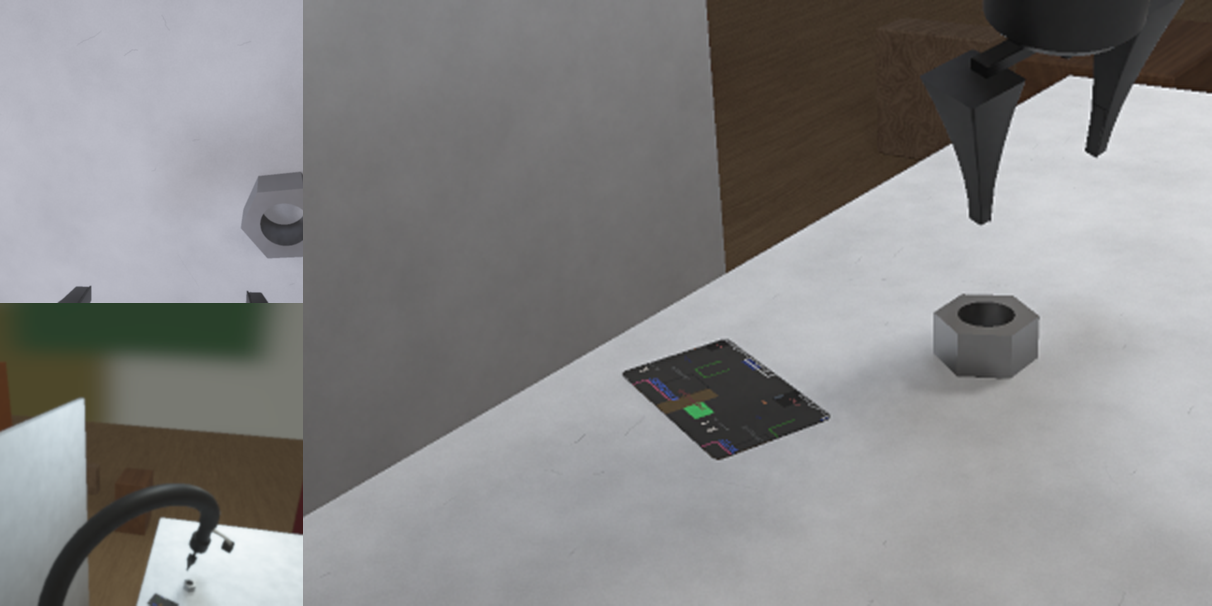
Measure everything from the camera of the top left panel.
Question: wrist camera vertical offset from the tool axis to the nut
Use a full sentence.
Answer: On the wrist cam picture, the nut is away from where the fingers aim, vertically, by 1.4 centimeters up.

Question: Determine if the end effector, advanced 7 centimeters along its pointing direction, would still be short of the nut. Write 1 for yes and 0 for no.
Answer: 0

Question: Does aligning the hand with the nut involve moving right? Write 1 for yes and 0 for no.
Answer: 1

